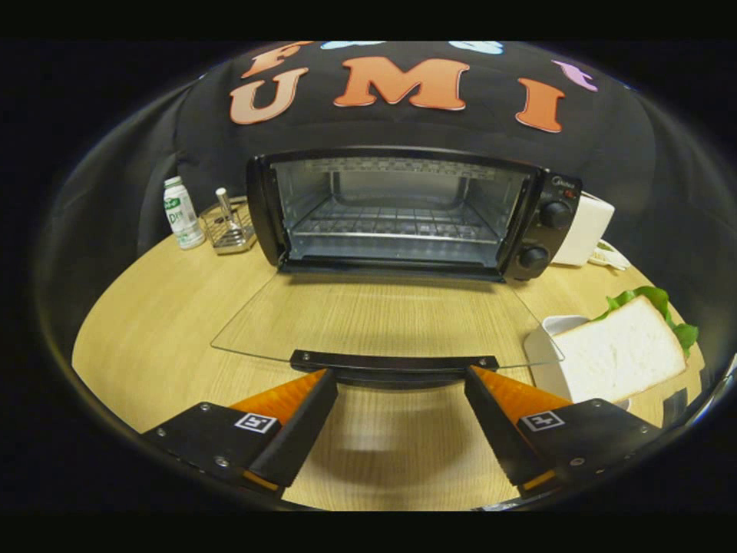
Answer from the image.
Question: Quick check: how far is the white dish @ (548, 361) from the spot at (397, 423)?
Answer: About 14.3 centimeters.

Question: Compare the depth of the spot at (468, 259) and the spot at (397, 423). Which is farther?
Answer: Looks like the spot at (468, 259).

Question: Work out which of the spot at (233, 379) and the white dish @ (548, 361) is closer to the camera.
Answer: The white dish @ (548, 361) is closer.

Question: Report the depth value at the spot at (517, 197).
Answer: The camera is 22.7 centimeters from the spot at (517, 197).

